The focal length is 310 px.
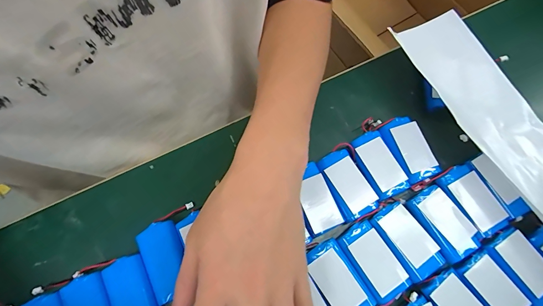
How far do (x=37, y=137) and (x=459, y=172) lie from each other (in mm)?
373

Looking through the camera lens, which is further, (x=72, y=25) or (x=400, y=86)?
(x=400, y=86)

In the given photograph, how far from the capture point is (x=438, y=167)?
0.31m

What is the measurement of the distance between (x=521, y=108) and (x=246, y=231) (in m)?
0.31

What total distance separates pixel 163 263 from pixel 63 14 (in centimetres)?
21.1

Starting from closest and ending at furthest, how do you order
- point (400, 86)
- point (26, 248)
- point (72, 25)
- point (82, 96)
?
point (72, 25), point (82, 96), point (26, 248), point (400, 86)

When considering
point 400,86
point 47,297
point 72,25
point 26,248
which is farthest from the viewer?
point 400,86

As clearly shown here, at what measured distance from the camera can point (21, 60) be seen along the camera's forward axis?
0.18 meters

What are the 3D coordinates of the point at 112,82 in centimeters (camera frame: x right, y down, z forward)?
(-12.2, -5.4, 23.8)

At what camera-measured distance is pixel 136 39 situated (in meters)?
0.23

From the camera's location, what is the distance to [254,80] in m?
0.39

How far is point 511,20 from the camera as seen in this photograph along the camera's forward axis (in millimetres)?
480

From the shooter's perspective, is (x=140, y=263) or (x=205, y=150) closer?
(x=140, y=263)

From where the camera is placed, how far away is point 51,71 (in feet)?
0.64

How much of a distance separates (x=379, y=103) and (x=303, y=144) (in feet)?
0.48

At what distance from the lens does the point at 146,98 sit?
276 millimetres

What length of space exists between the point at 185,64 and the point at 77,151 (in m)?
0.12

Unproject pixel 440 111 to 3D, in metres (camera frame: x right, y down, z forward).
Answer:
(0.180, -0.044, 0.332)

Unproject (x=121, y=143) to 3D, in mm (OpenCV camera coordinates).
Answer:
(-143, -9, 296)

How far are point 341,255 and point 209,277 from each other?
0.13 m

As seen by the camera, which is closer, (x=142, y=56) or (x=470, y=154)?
(x=142, y=56)

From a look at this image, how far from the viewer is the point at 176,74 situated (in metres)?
0.28

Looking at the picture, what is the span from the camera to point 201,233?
0.723ft
